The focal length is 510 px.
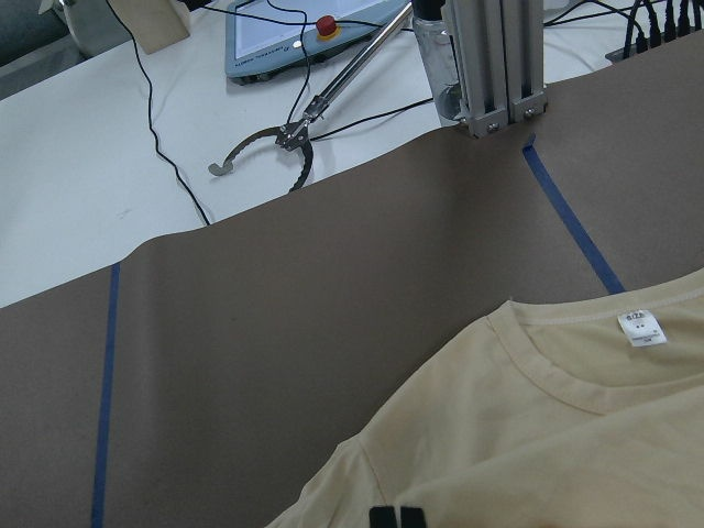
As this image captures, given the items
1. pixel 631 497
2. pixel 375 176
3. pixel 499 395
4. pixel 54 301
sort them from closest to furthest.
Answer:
pixel 631 497 < pixel 499 395 < pixel 375 176 < pixel 54 301

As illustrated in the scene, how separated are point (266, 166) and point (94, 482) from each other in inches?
16.77

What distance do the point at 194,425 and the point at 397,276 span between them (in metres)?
0.193

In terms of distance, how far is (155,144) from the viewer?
78.9 centimetres

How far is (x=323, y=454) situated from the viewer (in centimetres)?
34.5

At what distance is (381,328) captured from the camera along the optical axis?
1.253ft

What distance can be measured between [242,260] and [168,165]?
0.364 m

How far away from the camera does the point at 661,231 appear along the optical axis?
354mm

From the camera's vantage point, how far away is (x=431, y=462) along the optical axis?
0.318 metres

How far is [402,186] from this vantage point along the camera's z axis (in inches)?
17.71

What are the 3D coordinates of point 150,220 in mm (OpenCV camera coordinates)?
(-278, -57, 697)

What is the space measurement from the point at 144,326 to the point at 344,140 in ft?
1.147

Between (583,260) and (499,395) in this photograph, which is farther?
(583,260)

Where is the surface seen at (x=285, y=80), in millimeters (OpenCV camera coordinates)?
(-103, -276, 773)

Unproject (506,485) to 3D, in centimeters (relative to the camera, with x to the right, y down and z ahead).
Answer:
(8.0, 11.6, 26.4)

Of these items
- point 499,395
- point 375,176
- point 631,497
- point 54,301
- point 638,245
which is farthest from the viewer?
point 54,301

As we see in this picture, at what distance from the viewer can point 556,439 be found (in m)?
0.276

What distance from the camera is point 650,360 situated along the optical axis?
1.025 feet

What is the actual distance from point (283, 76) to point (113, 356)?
510 millimetres

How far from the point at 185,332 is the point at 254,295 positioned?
68 mm

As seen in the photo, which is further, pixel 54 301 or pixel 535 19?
pixel 54 301

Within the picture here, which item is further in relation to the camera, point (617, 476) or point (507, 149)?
point (507, 149)

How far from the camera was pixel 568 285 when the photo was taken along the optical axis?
1.164 feet
